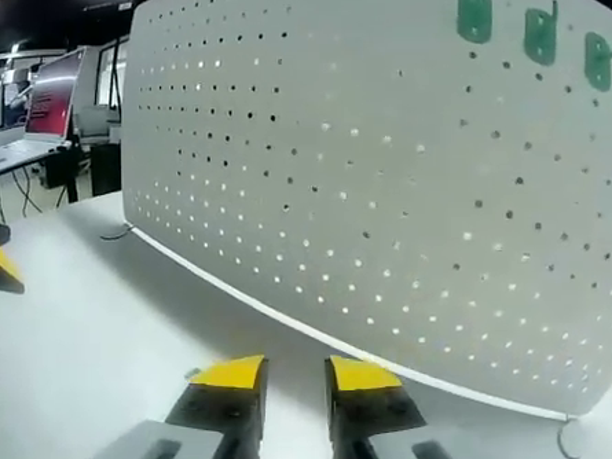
From the camera's point of view, is the spot at pixel (297, 290) or the spot at pixel (468, 256) farther away?
the spot at pixel (297, 290)
What's the depth of the spot at pixel (169, 352) in this frame? Don't use digits.
nine inches
In the actual world, the spot at pixel (391, 165) is how far from the spot at pixel (173, 88)? Don't use digits.
ten inches
I'm trying to figure out if the spot at pixel (88, 330) or the spot at pixel (173, 88) is closer to the camera. Which?
the spot at pixel (88, 330)
Depth of the spot at pixel (369, 154) from the viewer? Don't use digits.
eight inches
please estimate depth for the spot at pixel (391, 165)
Don't use digits.
eight inches
Distance, the spot at pixel (468, 256) to the spot at pixel (369, 154)? Don't use digits.
four inches
I need the actual distance from the spot at pixel (297, 290) to the spot at pixel (169, 352), not the on-screen one. Don't use digits.
five inches
